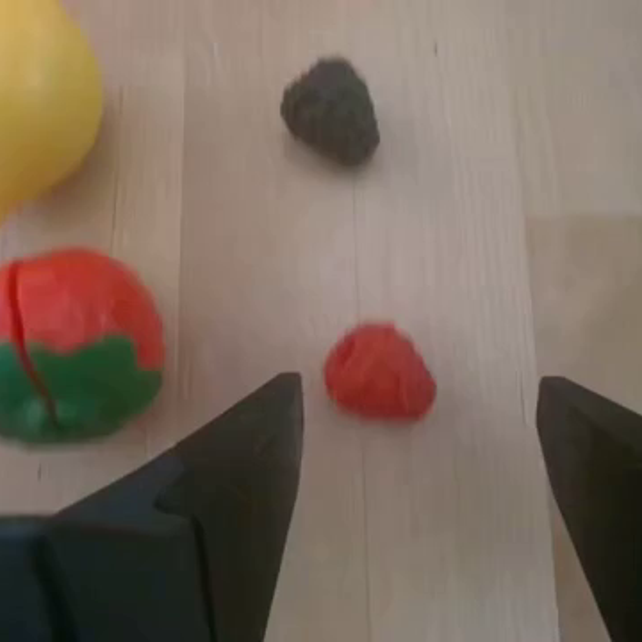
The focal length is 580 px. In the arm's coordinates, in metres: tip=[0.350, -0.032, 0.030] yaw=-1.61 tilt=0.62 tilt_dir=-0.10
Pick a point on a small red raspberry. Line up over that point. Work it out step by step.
Small red raspberry: pixel (378, 380)
Spot straight below the gripper: (401, 429)
Gap right in the image ≈ -0.006 m
Gap up in the image ≈ 0.011 m
Image right, in the arm's axes = (cos(yaw), sin(yaw)) = (cos(-1.61), sin(-1.61)) = (-0.039, -0.999)
Image up, in the arm's axes = (-sin(yaw), cos(yaw)) = (0.999, -0.039)
Move = gap right × image right + gap up × image up = -0.006 × (-0.039, -0.999) + 0.011 × (0.999, -0.039) = (0.011, 0.006) m
New position = tip + move = (0.350, -0.032) + (0.011, 0.006) = (0.361, -0.026) m
Length of the move = √(0.011² + 0.006²) = 0.013 m
Lined up to begin with (within 0.02 m)? 0.013 < 0.02, so yes
